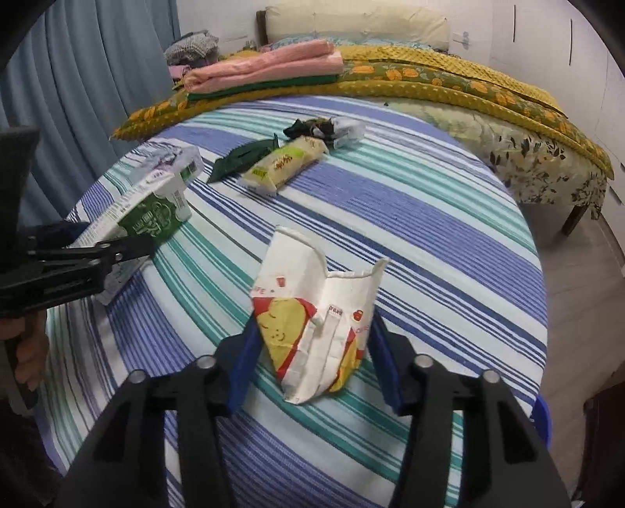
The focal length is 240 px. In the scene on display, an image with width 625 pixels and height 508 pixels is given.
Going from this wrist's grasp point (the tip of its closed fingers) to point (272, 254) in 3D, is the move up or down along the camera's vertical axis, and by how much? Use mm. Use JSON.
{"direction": "up", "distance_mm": 38}

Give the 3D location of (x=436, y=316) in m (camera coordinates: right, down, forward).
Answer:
(0.077, 0.036, 0.132)

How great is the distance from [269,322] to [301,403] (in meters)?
0.048

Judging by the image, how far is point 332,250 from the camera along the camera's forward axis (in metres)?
0.168

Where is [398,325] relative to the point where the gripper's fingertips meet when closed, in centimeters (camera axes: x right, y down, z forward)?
(5.0, 0.3, 0.3)

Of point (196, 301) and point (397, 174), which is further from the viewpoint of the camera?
point (397, 174)

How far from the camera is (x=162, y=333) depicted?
13.6 centimetres

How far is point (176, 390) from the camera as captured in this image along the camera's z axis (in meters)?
0.065

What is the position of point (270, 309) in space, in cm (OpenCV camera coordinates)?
(-1.9, 2.3, 10.7)

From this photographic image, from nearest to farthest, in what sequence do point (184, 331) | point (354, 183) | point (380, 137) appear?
point (184, 331) < point (354, 183) < point (380, 137)

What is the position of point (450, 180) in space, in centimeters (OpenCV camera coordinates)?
(14.4, -8.0, 21.1)

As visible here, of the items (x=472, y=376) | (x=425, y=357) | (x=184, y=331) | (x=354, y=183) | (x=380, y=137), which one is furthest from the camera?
(x=380, y=137)

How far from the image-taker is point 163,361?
0.406ft

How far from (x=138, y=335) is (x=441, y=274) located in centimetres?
22.0

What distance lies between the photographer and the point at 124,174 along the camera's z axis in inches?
11.87

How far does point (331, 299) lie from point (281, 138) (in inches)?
9.71

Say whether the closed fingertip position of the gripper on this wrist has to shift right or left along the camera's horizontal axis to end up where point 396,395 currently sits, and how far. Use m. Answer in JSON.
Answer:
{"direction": "right", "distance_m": 0.027}

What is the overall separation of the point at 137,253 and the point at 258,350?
5.13 inches

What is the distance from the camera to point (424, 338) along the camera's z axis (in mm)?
125

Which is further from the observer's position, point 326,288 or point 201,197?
point 201,197

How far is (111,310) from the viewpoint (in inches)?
5.84

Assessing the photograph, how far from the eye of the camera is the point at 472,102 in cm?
38.9

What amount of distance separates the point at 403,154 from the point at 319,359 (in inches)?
9.32

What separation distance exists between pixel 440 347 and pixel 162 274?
20.5 centimetres

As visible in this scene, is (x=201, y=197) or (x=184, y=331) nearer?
(x=184, y=331)

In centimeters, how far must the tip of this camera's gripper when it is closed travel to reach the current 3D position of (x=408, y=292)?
6.3

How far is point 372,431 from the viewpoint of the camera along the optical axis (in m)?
0.096
